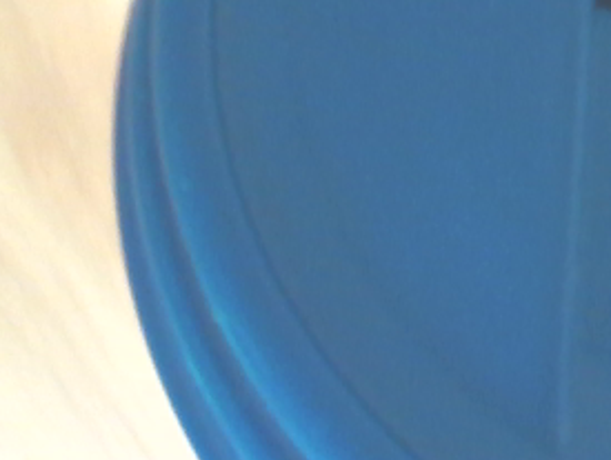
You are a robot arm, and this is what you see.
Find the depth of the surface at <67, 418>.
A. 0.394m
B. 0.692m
A
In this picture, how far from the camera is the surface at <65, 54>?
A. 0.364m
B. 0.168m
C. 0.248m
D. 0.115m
A
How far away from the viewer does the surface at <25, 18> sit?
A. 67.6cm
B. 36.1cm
B
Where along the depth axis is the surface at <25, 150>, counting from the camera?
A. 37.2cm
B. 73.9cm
A
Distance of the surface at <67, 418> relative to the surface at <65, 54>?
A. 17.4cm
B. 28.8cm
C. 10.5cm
C
